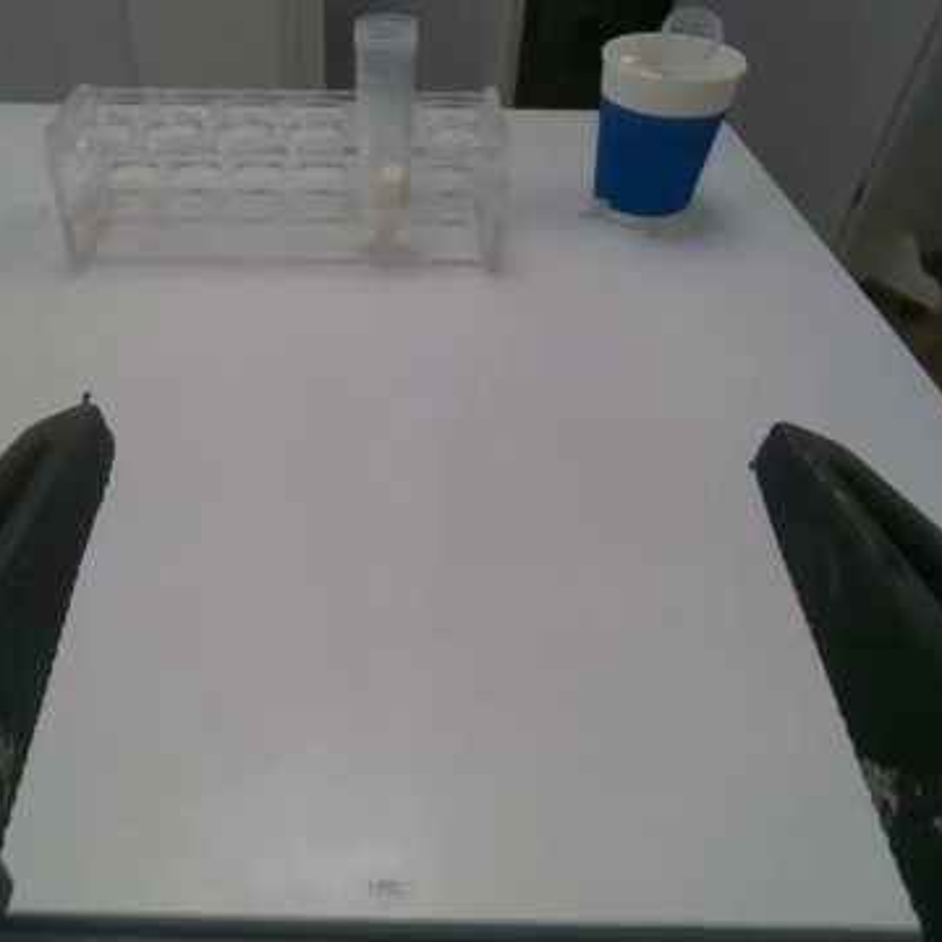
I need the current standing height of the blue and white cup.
I'd say 0.088 metres.
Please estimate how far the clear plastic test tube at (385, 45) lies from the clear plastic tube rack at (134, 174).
It's about 0.149 metres.
